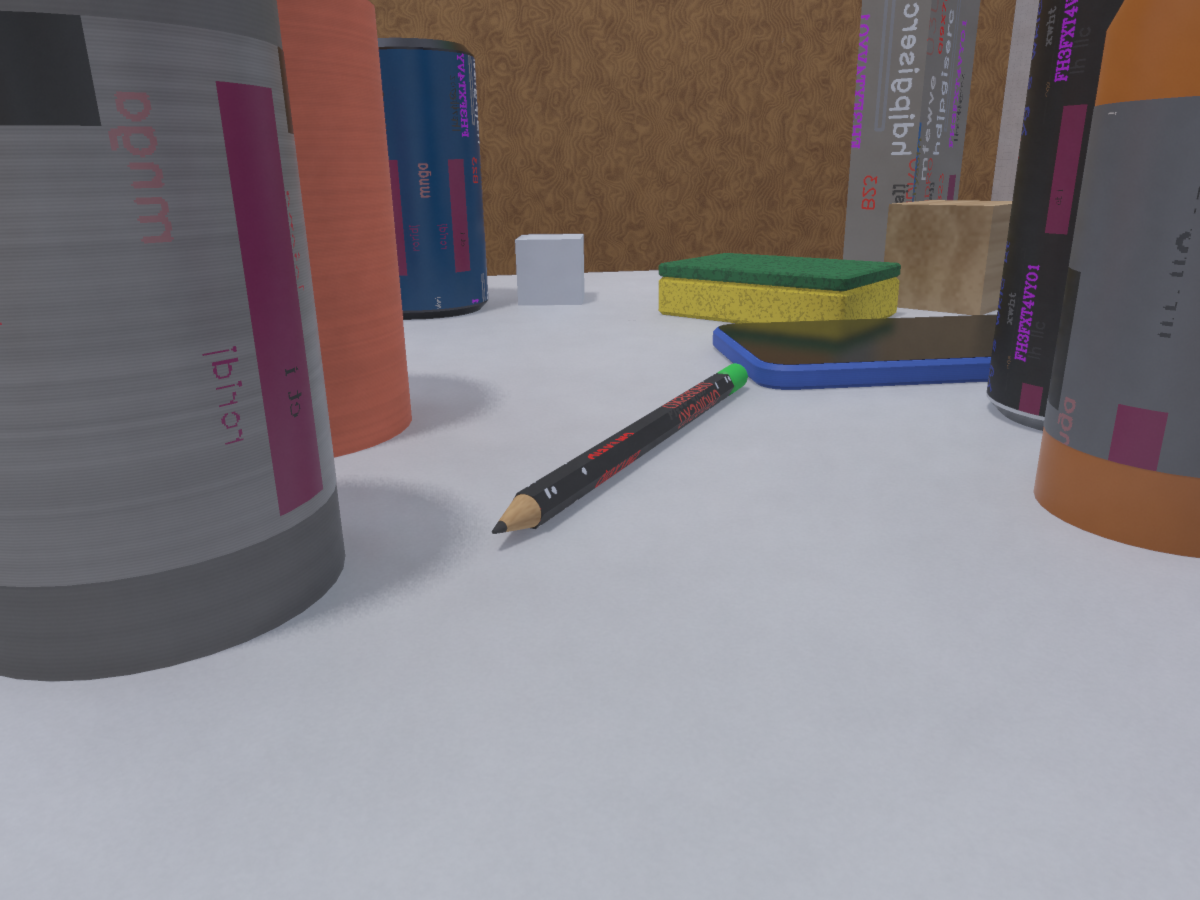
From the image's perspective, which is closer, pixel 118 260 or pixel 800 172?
pixel 118 260

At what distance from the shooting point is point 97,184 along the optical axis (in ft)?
0.336

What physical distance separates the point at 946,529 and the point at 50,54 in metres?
0.159

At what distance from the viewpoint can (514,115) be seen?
78.6 cm

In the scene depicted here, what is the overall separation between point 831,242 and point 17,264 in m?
0.846

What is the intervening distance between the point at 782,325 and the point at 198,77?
0.825 ft

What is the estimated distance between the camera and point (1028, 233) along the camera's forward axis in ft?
0.700

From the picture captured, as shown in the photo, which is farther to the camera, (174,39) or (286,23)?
(286,23)

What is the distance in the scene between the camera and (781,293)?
35.9 centimetres

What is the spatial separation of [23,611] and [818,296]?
0.986ft

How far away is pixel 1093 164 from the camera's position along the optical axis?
154 millimetres

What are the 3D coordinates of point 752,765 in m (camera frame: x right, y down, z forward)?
(0.018, 0.038, 0.101)

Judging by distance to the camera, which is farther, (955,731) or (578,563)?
(578,563)

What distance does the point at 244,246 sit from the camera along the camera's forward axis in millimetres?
118

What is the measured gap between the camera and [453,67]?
1.231 feet

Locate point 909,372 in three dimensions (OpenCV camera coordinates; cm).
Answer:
(9.8, -2.5, 26.7)

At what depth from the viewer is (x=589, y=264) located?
83.9cm
